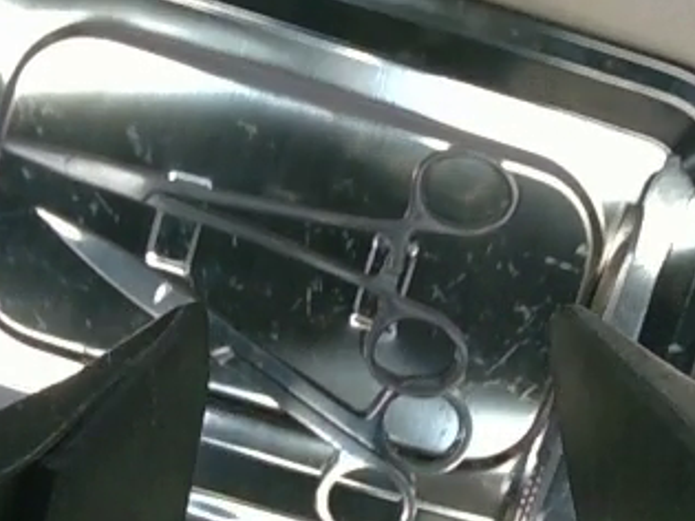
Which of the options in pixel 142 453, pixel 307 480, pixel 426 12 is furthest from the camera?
pixel 307 480

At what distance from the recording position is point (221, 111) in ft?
0.78

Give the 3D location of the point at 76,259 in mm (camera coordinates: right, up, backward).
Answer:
(-75, 1, -246)

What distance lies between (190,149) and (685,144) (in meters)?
0.14

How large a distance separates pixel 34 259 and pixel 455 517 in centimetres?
14.0

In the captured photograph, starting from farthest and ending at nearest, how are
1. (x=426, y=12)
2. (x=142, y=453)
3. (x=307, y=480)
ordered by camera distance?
1. (x=307, y=480)
2. (x=426, y=12)
3. (x=142, y=453)

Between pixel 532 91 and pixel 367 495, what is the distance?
123mm

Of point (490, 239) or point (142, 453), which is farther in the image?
point (490, 239)

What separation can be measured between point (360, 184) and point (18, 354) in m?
0.11

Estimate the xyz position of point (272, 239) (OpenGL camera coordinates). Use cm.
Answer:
(-2.1, 0.6, -24.3)

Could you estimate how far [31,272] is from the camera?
0.25 metres

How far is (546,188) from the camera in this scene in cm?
23.8

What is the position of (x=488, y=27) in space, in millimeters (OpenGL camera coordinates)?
(38, 63, -230)

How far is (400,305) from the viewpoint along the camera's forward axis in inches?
9.61

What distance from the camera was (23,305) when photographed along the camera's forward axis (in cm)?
24.8

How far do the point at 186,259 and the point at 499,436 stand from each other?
10.2cm

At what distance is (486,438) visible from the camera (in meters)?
0.25

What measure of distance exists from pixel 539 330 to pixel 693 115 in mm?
73

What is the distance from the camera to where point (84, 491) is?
0.298 ft

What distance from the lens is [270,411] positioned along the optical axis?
249mm

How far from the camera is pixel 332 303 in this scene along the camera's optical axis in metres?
0.24

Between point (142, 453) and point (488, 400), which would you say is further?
point (488, 400)
